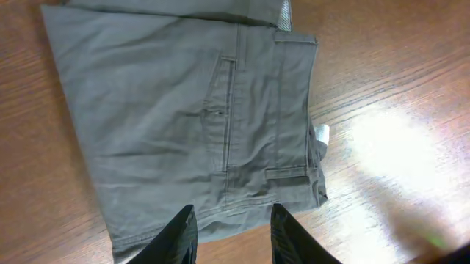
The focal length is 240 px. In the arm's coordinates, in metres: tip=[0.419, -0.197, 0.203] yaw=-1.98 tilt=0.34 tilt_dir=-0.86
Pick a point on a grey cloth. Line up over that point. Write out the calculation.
Grey cloth: pixel (185, 85)
Spot straight below the gripper: (210, 136)
Error right in the image ≈ -0.028 m
Error up in the image ≈ 0.059 m
Image right, in the arm's axes = (cos(yaw), sin(yaw)) = (cos(-1.98), sin(-1.98)) = (-0.398, -0.917)
Image up, in the arm's axes = (-sin(yaw), cos(yaw)) = (0.917, -0.398)
Move = error right × image right + error up × image up = -0.028 × (-0.398, -0.917) + 0.059 × (0.917, -0.398) = (0.065, 0.002) m
Target = tip + move = (0.419, -0.197) + (0.065, 0.002) = (0.484, -0.195) m
Distance to move = √(0.065² + 0.002²) = 0.065 m
Lined up to begin with (within 0.02 m)? 0.065 ≥ 0.02, so no
